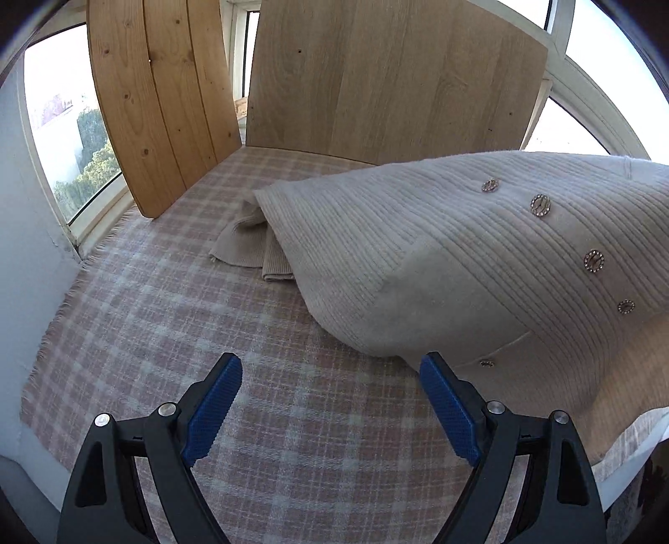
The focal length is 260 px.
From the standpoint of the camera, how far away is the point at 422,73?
317 millimetres

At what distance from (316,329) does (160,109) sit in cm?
35.2

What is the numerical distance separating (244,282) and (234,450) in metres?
0.161

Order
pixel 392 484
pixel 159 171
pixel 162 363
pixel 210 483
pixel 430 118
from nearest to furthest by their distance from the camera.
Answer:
pixel 210 483 → pixel 392 484 → pixel 162 363 → pixel 159 171 → pixel 430 118

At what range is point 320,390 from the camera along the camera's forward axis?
0.198 meters

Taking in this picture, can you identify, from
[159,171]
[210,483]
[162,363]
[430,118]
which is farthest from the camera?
[430,118]

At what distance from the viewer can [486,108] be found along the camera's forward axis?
33.5 centimetres

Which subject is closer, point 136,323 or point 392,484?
point 392,484

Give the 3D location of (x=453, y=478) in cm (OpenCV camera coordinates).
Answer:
(11.0, 17.9, 16.2)

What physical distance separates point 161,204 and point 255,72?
0.972ft

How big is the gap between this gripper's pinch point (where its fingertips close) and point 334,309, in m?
0.068

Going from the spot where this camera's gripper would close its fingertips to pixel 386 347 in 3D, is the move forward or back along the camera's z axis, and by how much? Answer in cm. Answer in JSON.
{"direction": "forward", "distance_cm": 4.9}

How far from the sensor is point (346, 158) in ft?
1.507

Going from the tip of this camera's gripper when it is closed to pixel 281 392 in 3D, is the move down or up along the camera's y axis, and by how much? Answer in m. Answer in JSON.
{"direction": "down", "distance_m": 0.055}

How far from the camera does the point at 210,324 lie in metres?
0.218

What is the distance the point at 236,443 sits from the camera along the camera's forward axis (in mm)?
159

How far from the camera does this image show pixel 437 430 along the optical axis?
19.1 centimetres

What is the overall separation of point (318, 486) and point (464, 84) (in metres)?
0.590

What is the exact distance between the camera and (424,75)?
0.320 m

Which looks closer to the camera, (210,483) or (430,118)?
(210,483)

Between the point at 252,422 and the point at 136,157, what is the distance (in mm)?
326

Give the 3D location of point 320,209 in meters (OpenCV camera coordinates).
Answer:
(-0.010, -0.063, 0.225)

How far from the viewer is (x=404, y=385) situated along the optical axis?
0.695 feet

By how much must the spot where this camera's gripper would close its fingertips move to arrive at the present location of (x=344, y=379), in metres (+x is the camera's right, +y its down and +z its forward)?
(0.011, 0.049, 0.077)

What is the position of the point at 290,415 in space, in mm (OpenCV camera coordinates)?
(-32, 106, 181)

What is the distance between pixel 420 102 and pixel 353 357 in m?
0.431
